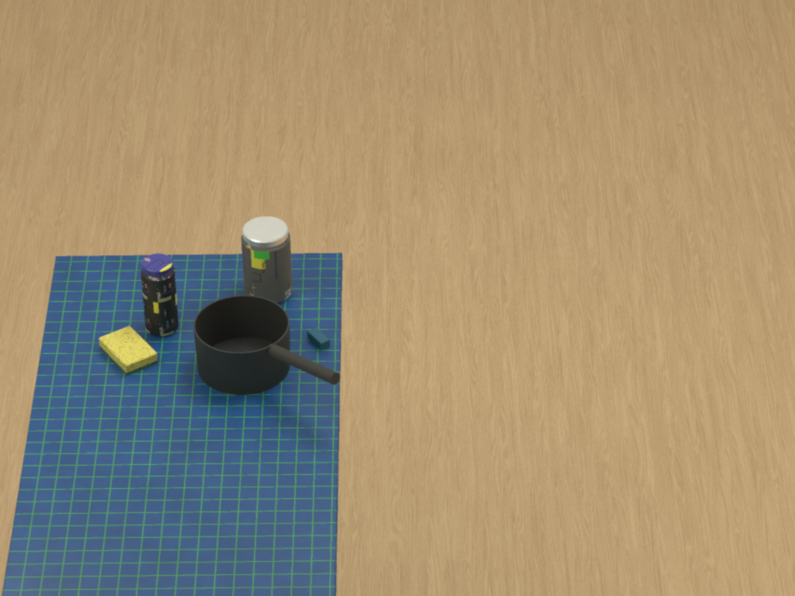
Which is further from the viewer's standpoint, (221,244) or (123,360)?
(221,244)

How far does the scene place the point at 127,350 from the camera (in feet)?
16.477

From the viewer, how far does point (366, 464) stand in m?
6.061

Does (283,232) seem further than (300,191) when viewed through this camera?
No

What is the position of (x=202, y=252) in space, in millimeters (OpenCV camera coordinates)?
(-464, -108, 6695)

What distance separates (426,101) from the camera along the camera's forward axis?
721.8cm

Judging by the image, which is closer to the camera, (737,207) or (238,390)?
(238,390)

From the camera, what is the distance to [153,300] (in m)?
5.040

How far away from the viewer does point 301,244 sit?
671.6 cm

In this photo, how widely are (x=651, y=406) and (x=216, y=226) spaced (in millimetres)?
1219

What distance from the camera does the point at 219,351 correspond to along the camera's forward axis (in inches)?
193.09

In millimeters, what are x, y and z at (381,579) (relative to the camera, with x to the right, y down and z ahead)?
(-33, 576, 5767)

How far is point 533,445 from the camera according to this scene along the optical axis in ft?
20.036

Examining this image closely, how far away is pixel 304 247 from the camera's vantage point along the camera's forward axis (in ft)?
22.008

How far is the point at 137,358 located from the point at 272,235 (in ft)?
1.104

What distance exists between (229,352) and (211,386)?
0.333ft

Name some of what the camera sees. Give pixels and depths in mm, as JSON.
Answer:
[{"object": "pot", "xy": [248, 346], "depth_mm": 5061}, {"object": "jar", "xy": [267, 258], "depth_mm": 5098}]

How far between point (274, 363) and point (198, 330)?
159mm
